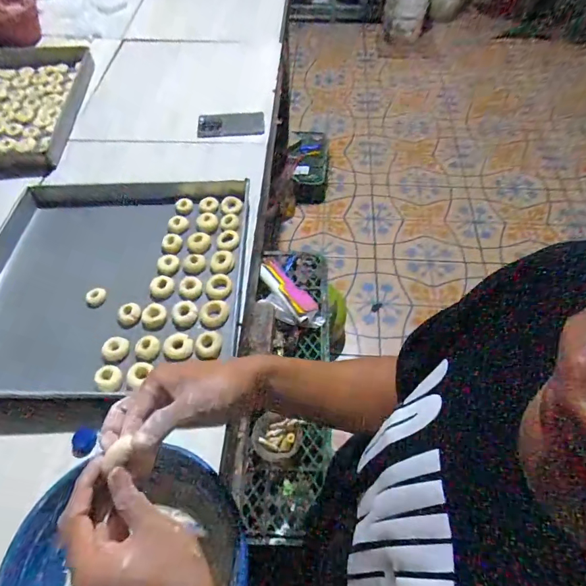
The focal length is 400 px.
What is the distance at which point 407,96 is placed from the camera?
2.559 metres

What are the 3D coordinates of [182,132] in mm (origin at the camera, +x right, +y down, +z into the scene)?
(-387, -562, 1388)

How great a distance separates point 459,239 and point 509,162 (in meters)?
0.834

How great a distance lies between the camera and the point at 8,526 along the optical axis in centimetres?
58.9

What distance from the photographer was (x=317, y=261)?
93.4 cm

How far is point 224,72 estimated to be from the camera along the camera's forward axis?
1269 millimetres

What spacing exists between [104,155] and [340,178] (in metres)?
1.360

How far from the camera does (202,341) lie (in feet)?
2.095

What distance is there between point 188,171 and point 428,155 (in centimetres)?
180.3

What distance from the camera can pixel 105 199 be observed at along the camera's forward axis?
33.08 inches

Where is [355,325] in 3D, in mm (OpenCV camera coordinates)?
(267, 138, 1689)

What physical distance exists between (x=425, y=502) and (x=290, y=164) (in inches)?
71.38

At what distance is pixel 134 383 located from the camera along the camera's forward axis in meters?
0.595

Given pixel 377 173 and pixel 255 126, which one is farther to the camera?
pixel 377 173

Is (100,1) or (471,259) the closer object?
(100,1)

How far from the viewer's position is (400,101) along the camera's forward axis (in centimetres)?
245.7

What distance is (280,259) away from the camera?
3.090ft

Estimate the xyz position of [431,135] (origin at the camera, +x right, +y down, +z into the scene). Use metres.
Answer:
(0.873, -0.994, 2.506)

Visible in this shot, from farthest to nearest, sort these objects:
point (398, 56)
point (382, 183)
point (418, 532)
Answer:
point (398, 56)
point (382, 183)
point (418, 532)

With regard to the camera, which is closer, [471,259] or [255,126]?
[255,126]

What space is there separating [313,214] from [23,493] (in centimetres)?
162.2

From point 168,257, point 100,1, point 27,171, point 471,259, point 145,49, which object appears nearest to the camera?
point 168,257

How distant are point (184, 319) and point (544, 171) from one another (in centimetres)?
221.7
